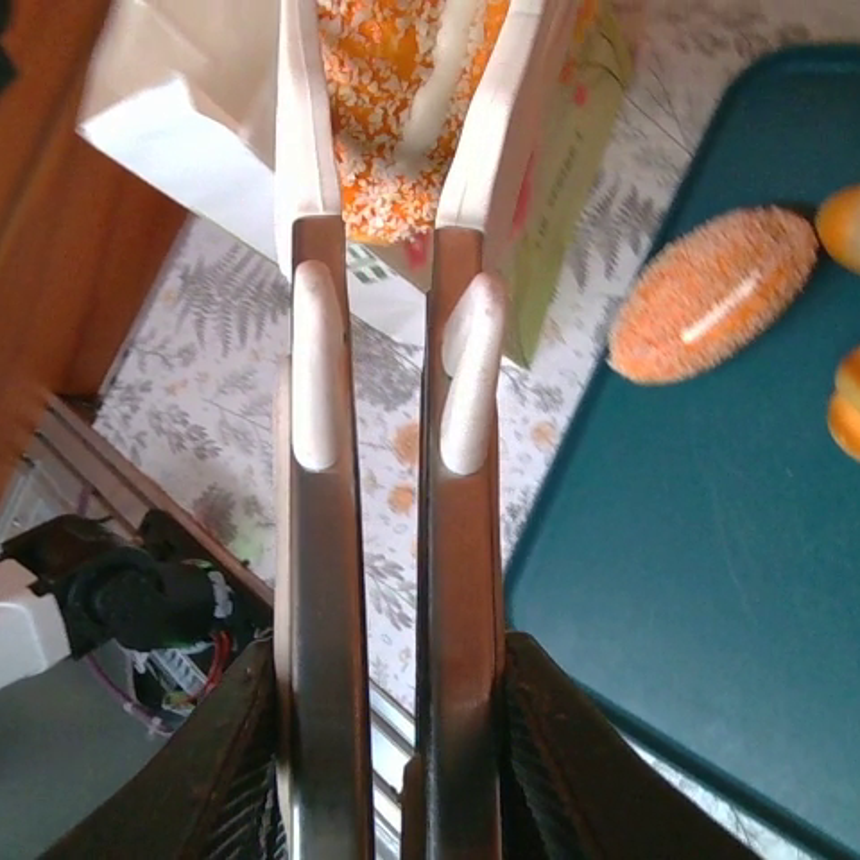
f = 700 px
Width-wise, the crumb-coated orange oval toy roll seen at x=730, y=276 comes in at 0.060 m.
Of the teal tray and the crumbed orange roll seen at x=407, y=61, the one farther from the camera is the teal tray.
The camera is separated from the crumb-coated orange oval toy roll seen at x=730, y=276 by 0.334 m.
